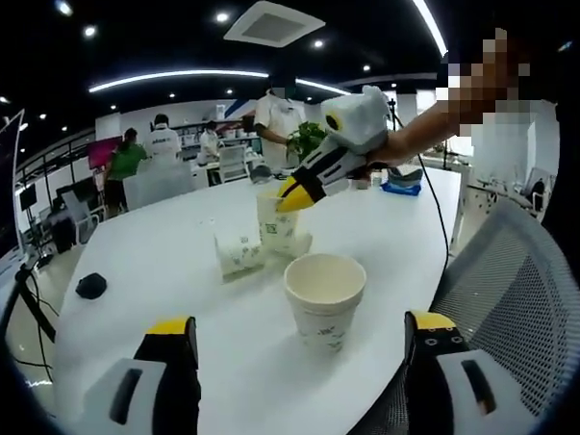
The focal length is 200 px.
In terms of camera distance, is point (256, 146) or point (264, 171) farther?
point (256, 146)

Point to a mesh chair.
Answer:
(511, 299)

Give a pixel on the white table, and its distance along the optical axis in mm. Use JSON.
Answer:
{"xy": [149, 269], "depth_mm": 369}

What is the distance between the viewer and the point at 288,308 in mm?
268

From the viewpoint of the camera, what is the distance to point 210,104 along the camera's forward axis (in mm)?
4601

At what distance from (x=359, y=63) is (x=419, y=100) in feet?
6.637

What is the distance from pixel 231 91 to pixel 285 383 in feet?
19.860

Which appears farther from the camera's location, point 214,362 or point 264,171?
point 264,171

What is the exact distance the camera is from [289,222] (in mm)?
303

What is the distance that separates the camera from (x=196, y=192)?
1087mm

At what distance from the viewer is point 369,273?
32.1 centimetres

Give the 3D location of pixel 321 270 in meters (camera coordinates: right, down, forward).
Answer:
(0.032, 0.055, 0.202)

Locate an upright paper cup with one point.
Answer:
(325, 301)

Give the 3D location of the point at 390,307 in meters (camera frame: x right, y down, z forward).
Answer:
(0.140, 0.127, 0.242)

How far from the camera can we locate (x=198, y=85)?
384.0 cm

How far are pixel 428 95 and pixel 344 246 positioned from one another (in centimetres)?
600.3

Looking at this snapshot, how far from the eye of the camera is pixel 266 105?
151.3 cm

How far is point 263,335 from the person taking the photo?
22.5 centimetres

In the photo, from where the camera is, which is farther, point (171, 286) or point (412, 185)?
point (412, 185)

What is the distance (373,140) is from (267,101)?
1.591 m
